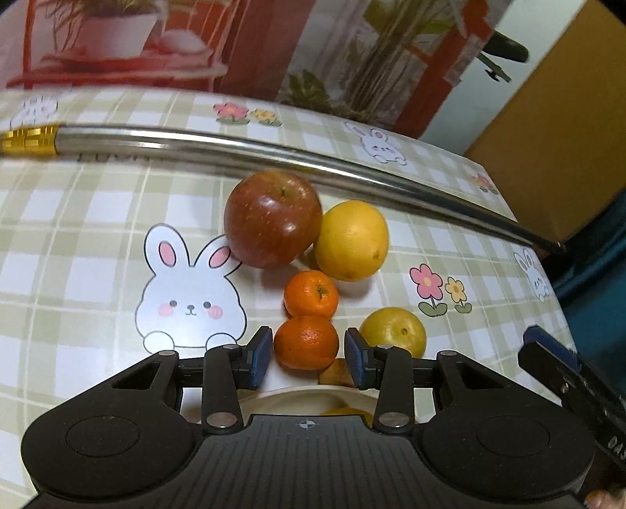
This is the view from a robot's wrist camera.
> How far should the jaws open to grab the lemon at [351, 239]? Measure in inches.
2 in.
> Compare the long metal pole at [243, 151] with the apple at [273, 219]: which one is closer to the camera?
The apple.
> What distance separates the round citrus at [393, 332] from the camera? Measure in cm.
16 cm.
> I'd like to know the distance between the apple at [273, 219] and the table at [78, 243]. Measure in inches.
5 in.
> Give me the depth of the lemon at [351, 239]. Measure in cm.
18 cm.
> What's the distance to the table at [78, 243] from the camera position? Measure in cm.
15 cm.
